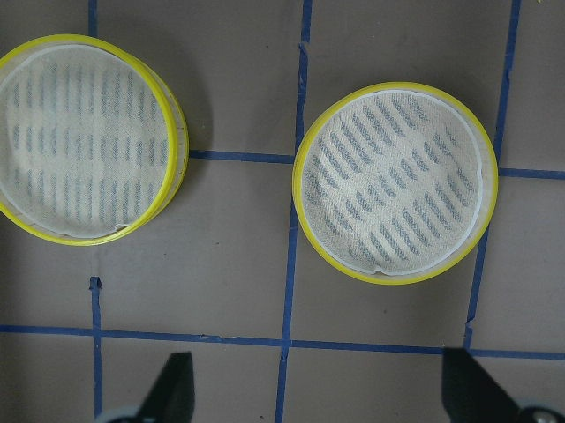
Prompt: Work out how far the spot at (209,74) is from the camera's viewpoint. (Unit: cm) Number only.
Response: 47.6

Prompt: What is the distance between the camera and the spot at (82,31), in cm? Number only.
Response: 46.7

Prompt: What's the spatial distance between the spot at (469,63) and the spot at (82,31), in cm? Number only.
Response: 44.6

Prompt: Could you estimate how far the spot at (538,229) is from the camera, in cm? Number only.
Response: 51.0

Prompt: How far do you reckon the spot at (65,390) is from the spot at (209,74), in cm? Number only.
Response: 45.7

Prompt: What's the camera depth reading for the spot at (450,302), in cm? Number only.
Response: 52.7

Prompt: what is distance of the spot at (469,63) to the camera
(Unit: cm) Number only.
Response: 47.5

